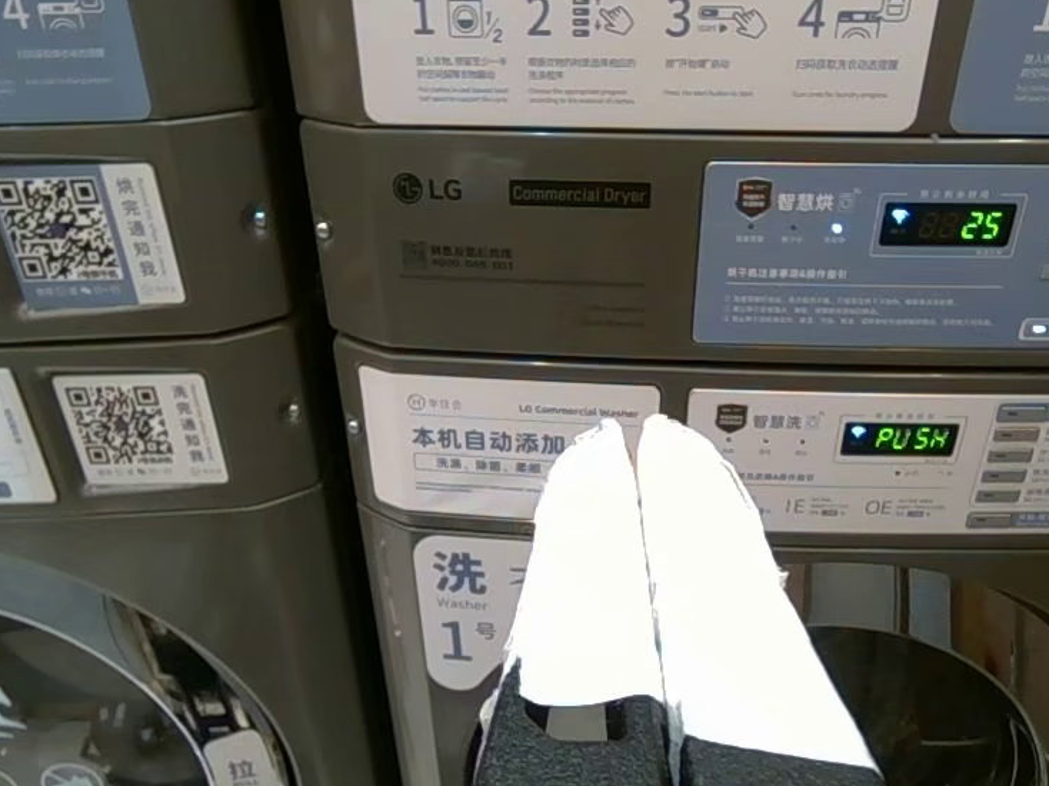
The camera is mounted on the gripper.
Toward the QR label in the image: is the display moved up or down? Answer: down
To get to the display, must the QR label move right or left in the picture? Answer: right
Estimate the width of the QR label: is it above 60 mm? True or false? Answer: true
